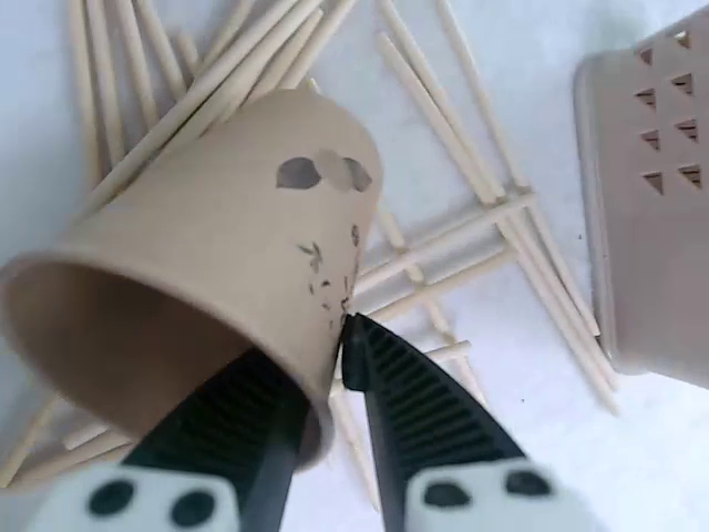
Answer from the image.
The spot at (647, 259) lies at roughly 8.1 in from the camera.
The estimated depth of the spot at (71, 493) from the camera is 2.9 in.
The nearer to the camera, of the spot at (527, 364) and the spot at (226, 426), is the spot at (226, 426).
The range from the camera to the spot at (494, 340) is 8.6 in.
From the viewpoint of this photo, the spot at (538, 449) is 8.7 in away.
In the real scene, the spot at (647, 259) and the spot at (494, 340) are separated by 2.7 in, point to point.
